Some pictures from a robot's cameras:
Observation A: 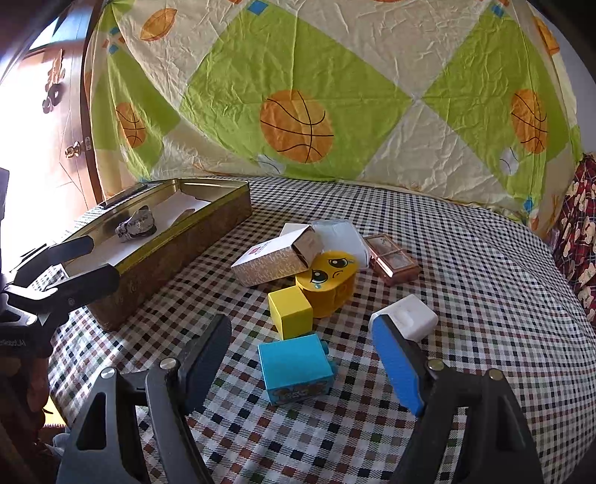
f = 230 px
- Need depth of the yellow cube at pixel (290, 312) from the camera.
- 15.6 cm.
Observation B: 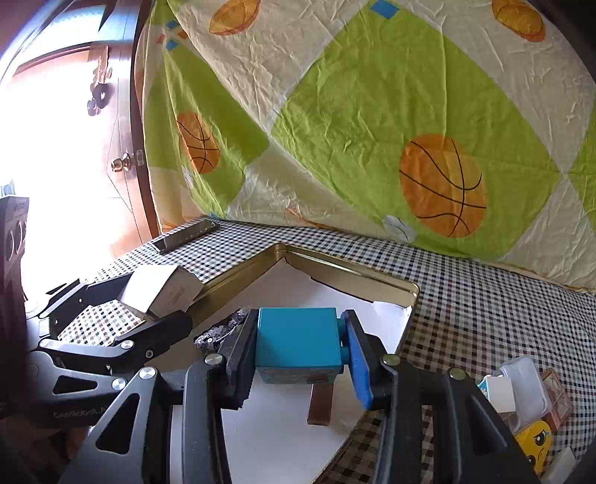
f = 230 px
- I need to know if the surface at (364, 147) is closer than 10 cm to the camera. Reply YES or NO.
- NO.
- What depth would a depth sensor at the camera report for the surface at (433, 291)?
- 28.0 cm.
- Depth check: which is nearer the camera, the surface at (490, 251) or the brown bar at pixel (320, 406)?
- The brown bar at pixel (320, 406).
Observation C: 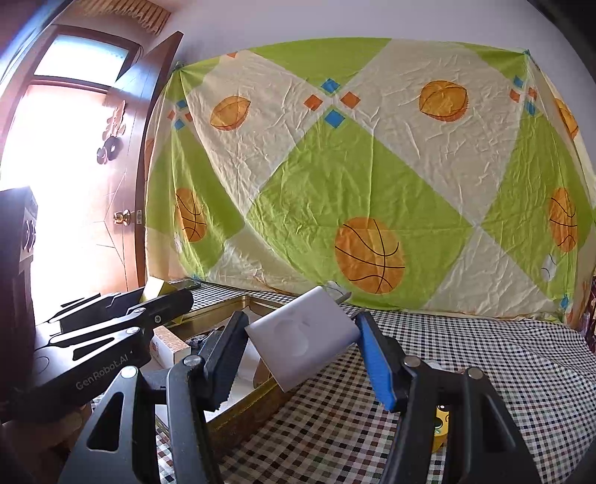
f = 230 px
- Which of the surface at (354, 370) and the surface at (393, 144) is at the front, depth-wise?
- The surface at (354, 370).
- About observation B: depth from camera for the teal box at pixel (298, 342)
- 9.6 cm.
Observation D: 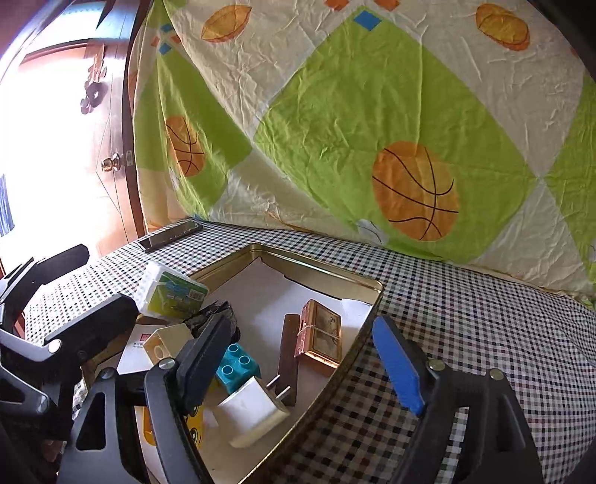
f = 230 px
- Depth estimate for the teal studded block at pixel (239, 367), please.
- 15.4 cm.
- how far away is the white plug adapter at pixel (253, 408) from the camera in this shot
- 12.7 cm.
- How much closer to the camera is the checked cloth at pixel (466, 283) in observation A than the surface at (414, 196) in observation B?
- 10.0 cm.
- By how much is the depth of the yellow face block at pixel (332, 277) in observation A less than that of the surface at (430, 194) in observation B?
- 11.8 cm.
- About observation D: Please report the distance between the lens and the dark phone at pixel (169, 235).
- 46.5 cm.
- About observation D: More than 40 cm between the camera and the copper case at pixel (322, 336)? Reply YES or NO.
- NO.
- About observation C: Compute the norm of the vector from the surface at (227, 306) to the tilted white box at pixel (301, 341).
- 33.0 cm.
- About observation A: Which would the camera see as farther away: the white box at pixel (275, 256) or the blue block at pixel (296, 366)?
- The white box.
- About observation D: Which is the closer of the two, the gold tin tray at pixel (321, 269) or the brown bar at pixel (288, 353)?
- The brown bar.
